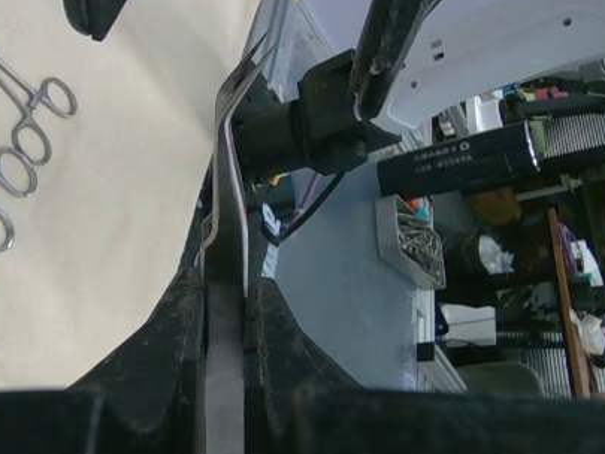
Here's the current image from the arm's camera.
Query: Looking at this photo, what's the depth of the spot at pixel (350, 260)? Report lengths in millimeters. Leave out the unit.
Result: 798
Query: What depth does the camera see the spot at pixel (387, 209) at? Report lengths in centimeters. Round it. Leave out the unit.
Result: 90
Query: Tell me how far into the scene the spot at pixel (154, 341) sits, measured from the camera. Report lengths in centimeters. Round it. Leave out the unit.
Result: 10
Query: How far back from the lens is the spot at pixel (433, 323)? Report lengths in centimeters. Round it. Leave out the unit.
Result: 104
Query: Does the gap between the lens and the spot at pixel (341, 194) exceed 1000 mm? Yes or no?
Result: No.
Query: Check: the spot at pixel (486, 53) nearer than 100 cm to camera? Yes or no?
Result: Yes.
